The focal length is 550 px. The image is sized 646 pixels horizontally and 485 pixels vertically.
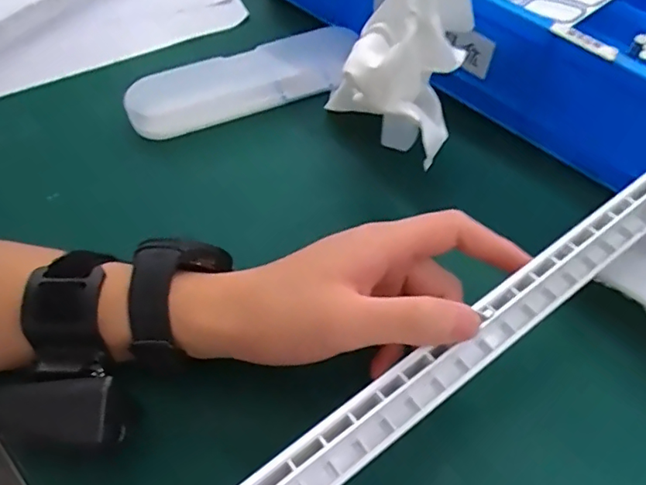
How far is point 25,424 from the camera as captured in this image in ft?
0.859

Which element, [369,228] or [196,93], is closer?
[369,228]

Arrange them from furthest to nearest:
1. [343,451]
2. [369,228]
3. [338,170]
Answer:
[338,170]
[369,228]
[343,451]

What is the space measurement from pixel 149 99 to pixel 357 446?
277 millimetres

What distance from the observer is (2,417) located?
267mm

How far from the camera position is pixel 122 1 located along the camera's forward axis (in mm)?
466

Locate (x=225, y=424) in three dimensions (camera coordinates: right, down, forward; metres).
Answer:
(-0.049, 0.091, 0.278)

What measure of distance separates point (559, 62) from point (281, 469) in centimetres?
27.3

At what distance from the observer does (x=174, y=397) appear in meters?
0.280

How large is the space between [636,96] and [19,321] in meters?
0.343

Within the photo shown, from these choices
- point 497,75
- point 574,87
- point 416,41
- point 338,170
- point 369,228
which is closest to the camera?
point 369,228

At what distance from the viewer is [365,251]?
0.843 ft

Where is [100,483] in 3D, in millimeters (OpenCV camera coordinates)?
(-106, 115, 264)

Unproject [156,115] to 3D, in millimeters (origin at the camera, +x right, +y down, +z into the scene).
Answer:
(-115, -87, 382)

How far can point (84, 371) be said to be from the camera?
268mm

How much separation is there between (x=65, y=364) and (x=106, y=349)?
2.0cm

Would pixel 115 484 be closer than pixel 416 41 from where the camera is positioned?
Yes

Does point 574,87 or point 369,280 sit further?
point 574,87

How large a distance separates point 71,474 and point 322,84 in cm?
29.7

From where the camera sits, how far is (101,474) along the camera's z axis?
264 mm

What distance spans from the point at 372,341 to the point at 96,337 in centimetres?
13.4

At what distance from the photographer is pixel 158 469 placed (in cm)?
26.9

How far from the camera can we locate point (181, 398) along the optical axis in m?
0.280
